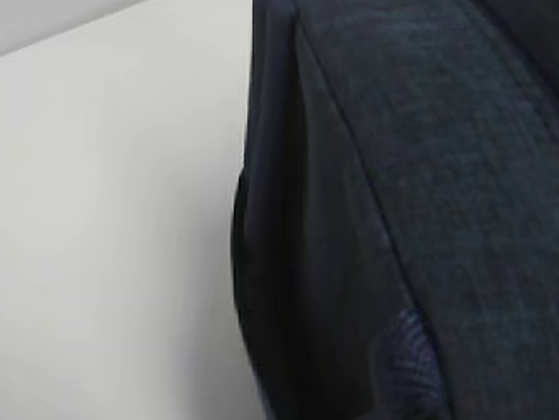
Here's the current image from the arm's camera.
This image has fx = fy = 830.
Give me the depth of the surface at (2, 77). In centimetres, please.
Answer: About 50.2 cm
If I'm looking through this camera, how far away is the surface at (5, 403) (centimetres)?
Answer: About 37.2 cm
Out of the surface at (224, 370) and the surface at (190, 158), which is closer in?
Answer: The surface at (224, 370)
